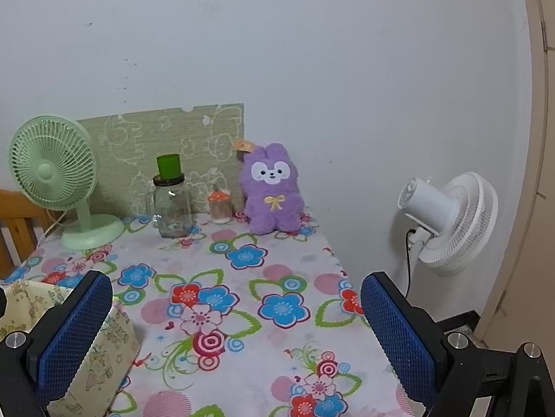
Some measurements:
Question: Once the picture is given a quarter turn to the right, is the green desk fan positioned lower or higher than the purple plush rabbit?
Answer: higher

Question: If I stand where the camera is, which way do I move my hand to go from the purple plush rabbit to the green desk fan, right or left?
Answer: left

